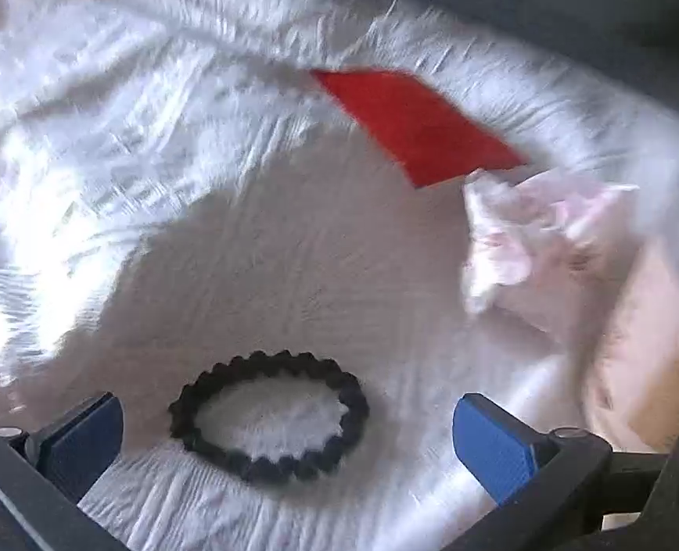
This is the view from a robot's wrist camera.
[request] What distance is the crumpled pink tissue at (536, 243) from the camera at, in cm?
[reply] 19.9 centimetres
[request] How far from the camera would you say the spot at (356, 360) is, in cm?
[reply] 20.8 centimetres
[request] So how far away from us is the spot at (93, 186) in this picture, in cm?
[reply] 22.1 centimetres
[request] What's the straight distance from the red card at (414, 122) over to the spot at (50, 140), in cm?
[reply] 17.1 centimetres
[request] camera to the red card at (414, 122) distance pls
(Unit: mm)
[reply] 254 millimetres
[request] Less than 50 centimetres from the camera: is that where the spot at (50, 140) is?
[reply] yes
